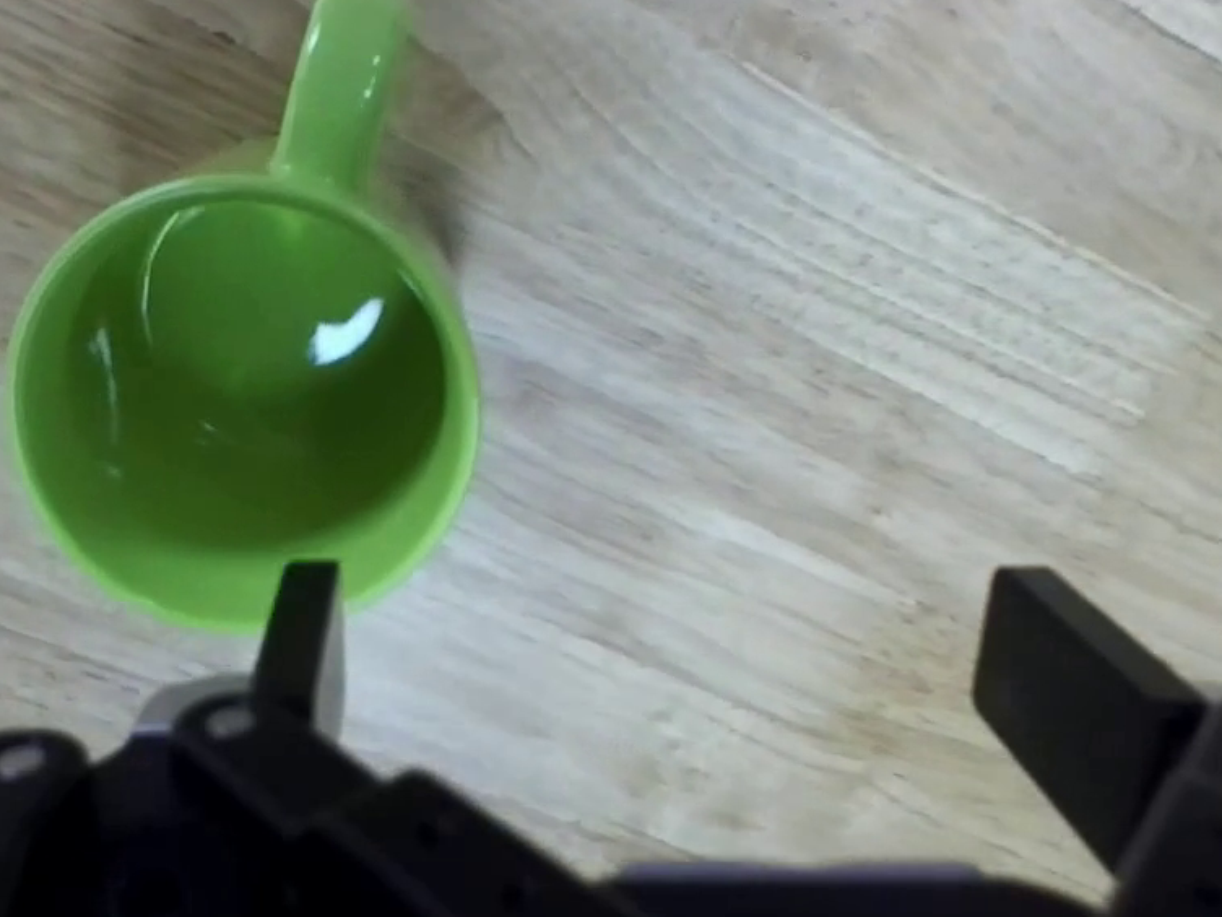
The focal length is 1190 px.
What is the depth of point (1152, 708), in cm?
12.5
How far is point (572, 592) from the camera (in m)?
0.33
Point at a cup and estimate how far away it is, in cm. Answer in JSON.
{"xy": [247, 395], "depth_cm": 30.6}
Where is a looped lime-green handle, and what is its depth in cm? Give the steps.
Location: (355, 41)
Edges: (298, 67), (392, 92)
Span in pixels = √((392 - 298)² + (92 - 67)²) = 97 px
Physical span ≈ 1.7 cm
Depth = focal length × physical span / span in pixels = 1190 × 1.7 / 97 = 20.9 cm
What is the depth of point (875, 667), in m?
0.34
